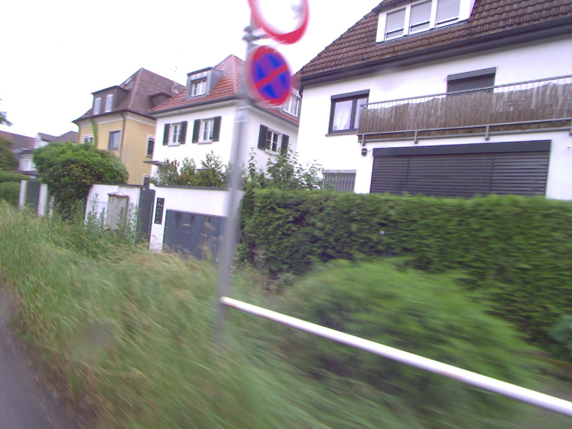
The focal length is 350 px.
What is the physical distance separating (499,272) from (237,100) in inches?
158

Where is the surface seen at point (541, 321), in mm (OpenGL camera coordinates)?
(3128, -1263, -4187)

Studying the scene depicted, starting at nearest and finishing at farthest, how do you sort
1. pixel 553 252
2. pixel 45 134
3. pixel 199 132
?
pixel 553 252, pixel 199 132, pixel 45 134

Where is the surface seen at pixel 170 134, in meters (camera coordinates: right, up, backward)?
(-7.30, 4.88, -22.68)

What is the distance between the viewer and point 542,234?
424cm

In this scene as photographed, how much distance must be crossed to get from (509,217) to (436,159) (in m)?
5.36

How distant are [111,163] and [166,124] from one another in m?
9.75

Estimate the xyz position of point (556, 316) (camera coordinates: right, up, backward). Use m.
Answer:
(3.20, -1.16, -4.05)

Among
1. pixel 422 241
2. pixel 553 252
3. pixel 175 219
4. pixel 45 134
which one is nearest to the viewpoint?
pixel 553 252

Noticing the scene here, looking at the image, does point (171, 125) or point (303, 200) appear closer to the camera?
point (303, 200)

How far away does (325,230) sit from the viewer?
626 cm

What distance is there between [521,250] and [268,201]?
443 centimetres

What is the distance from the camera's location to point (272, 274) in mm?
7265

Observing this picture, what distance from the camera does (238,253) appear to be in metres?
8.02

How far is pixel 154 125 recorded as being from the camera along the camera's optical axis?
28.8 metres

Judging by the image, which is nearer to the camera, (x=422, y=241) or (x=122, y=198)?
(x=422, y=241)

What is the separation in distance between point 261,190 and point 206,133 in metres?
14.7

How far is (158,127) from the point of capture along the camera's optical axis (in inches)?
931

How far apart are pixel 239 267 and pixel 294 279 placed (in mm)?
1780

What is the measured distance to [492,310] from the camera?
4.48 meters

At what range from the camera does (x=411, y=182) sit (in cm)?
985

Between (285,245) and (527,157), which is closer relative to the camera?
(285,245)

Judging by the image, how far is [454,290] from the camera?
4.72 metres
